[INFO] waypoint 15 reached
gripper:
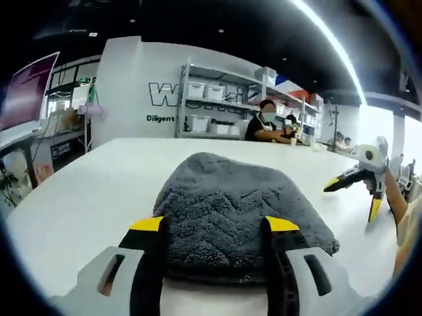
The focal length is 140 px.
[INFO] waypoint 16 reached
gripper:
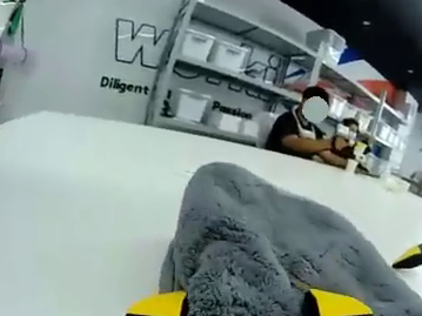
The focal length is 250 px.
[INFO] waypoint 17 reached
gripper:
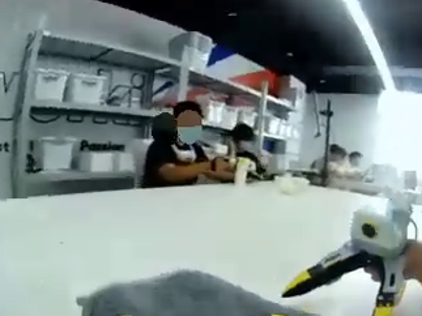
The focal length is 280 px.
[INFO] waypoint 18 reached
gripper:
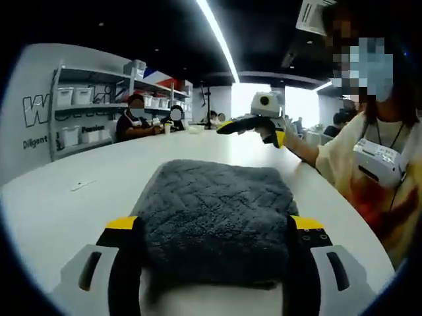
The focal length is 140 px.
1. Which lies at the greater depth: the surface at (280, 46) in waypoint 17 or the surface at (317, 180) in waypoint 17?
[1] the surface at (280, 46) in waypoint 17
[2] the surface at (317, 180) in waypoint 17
1
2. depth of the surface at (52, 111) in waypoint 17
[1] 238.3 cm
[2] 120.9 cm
1
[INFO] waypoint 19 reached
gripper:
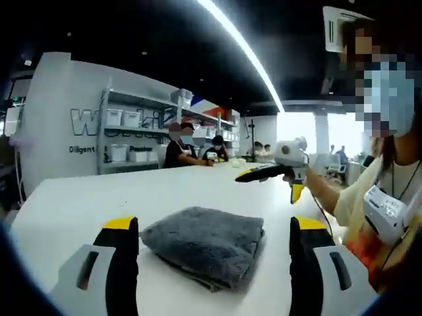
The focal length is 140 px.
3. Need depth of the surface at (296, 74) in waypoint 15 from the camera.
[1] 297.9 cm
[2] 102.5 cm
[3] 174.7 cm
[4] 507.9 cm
1
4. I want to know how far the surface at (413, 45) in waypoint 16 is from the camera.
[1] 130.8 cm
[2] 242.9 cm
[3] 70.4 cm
2
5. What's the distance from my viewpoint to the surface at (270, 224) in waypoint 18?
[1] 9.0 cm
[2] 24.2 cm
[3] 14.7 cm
1
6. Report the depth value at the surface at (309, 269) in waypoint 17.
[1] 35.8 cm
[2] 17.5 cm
1
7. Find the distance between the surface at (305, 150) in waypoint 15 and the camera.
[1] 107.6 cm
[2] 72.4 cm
1
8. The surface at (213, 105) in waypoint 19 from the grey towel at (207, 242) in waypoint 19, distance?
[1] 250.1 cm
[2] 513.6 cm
2
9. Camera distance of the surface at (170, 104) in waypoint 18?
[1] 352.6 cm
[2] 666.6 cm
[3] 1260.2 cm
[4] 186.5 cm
1
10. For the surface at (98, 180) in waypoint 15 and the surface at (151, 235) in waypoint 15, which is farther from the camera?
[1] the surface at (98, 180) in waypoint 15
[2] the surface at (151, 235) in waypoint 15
1
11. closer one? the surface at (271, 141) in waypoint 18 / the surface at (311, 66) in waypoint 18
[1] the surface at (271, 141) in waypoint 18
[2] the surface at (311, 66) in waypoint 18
1
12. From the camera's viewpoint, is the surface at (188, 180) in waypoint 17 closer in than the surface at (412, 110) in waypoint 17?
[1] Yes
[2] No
1
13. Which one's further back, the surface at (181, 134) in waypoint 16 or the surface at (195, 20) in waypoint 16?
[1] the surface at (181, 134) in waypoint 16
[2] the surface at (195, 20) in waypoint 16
2
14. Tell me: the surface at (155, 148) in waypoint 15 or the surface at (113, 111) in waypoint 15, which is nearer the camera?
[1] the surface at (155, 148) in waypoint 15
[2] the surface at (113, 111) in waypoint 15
1
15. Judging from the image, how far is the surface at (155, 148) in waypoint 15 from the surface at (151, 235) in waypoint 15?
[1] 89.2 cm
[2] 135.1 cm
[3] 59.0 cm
3
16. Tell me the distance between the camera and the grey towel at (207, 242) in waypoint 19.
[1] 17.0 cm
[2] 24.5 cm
1
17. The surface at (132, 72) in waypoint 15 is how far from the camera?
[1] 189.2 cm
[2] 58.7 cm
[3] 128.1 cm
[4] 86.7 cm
1
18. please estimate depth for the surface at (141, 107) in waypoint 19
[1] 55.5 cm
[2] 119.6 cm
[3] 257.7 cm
3
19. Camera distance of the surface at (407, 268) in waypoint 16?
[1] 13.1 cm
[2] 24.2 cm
2
